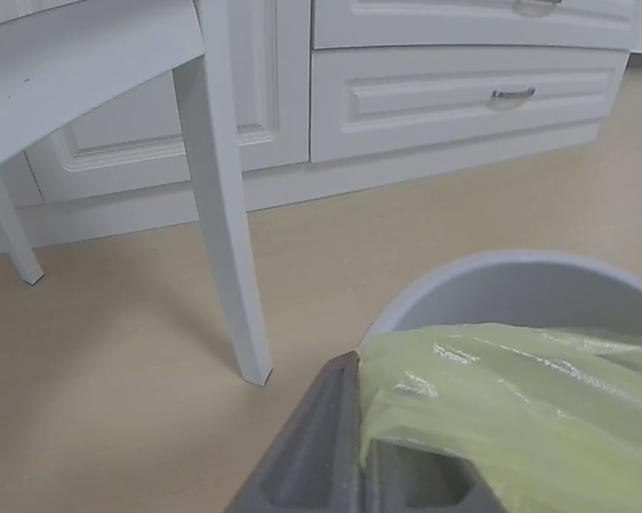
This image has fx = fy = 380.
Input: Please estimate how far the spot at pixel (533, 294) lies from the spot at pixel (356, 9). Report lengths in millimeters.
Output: ~409 mm
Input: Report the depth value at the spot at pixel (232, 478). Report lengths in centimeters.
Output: ~34.8 cm
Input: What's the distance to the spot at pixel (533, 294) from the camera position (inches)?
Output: ~9.2 in
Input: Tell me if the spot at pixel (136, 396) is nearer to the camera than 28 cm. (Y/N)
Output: N
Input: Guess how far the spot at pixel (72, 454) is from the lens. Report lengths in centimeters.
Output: ~34.6 cm
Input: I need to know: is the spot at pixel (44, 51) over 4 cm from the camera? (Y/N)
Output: Y
